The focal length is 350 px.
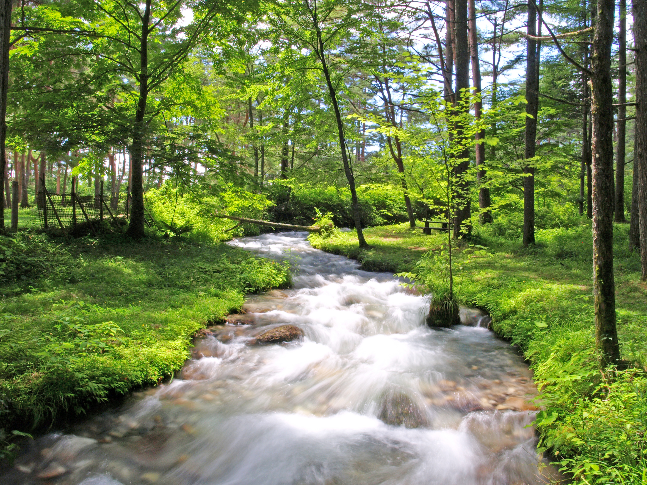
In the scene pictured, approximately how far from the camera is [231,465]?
3.61 m

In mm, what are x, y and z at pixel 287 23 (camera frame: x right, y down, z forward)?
(-1150, -6939, 11203)

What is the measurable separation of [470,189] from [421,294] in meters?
3.08

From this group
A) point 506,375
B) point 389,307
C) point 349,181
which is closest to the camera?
point 506,375

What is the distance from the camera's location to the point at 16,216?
1020 centimetres

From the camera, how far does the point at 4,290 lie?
19.9ft

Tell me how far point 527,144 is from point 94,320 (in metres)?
11.7

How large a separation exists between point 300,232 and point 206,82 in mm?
18861

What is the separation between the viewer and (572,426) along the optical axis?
3225mm

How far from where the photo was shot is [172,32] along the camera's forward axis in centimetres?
1152

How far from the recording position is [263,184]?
55.3ft

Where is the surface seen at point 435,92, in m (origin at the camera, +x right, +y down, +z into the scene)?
(2.02, -2.70, 6.36)

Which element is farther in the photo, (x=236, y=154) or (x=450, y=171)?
(x=236, y=154)

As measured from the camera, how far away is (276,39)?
438 inches

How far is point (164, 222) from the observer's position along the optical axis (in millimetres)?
12672

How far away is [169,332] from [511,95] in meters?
15.0

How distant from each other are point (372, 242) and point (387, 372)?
9035 millimetres

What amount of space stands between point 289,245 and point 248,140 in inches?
309

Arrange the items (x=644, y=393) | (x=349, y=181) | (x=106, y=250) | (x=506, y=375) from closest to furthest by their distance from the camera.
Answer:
(x=644, y=393), (x=506, y=375), (x=106, y=250), (x=349, y=181)

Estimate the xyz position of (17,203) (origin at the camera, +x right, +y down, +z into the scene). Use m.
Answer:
(-8.83, -1.12, 10.20)

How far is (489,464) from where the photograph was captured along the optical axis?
347 centimetres

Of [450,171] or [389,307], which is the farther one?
[389,307]

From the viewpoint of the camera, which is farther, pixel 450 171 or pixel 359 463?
pixel 450 171
